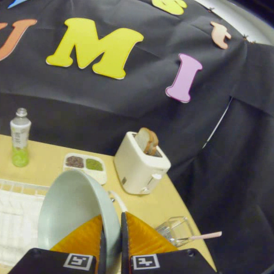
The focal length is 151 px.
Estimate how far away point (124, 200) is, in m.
0.503
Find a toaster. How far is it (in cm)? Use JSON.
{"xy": [141, 166], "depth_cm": 47.5}
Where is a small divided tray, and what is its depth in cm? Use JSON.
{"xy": [85, 164], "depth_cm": 58.6}
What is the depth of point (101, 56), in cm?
50.2
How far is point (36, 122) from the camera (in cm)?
61.3
